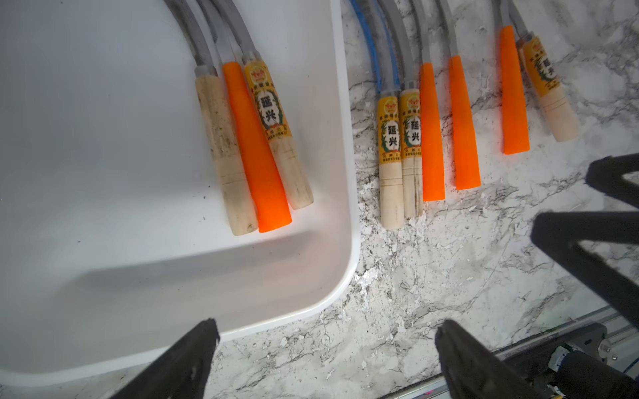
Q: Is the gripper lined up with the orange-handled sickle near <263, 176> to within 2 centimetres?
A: No.
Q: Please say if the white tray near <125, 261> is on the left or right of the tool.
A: To reach the white tray, the hand has to go left.
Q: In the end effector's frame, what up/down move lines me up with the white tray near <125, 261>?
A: The up/down move of the end effector in its own frame that lines it up with the white tray near <125, 261> is 4.1 centimetres down.
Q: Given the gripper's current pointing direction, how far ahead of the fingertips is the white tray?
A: Projected onto the approach axis, the distance from the fingertips to the white tray comes to 8.9 centimetres.
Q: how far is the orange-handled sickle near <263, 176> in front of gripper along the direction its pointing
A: The axial distance from the jaws to the orange-handled sickle near <263, 176> is 12.5 centimetres.
